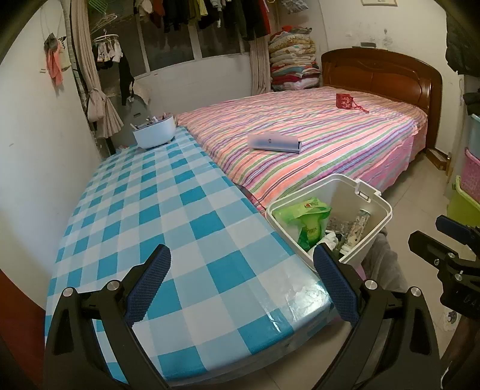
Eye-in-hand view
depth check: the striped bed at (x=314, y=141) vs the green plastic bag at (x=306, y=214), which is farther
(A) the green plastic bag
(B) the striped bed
(B) the striped bed
